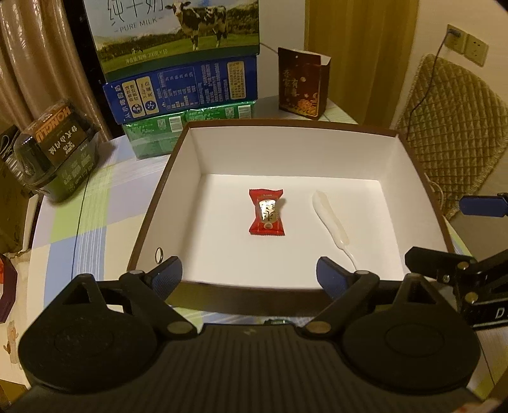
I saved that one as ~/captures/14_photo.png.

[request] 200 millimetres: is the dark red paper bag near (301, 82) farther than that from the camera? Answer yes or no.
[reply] Yes.
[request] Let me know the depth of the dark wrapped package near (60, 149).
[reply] Around 366 millimetres.
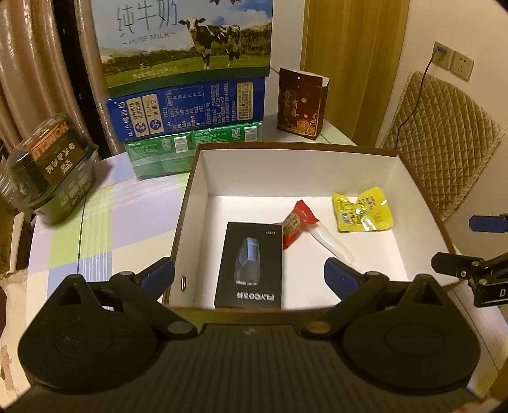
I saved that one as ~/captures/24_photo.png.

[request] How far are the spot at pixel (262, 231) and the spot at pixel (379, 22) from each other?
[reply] I'd say 888 millimetres.
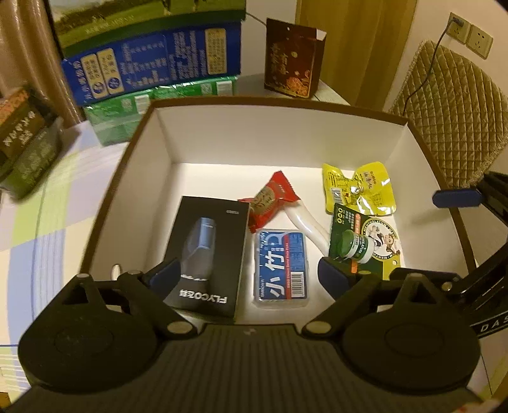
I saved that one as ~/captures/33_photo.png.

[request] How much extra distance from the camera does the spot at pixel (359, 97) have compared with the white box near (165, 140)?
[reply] 378 millimetres farther.
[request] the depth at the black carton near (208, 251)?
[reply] 226 millimetres from the camera.
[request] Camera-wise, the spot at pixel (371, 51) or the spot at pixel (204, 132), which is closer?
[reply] The spot at pixel (204, 132) is nearer the lens.
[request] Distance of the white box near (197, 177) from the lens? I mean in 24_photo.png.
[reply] About 339 millimetres.
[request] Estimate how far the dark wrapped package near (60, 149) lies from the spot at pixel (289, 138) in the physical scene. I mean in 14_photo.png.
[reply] My estimate is 450 millimetres.
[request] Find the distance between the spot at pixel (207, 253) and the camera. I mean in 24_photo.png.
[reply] It's roughly 355 millimetres from the lens.
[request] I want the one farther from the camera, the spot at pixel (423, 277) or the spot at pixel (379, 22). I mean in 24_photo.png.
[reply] The spot at pixel (379, 22) is the farther one.
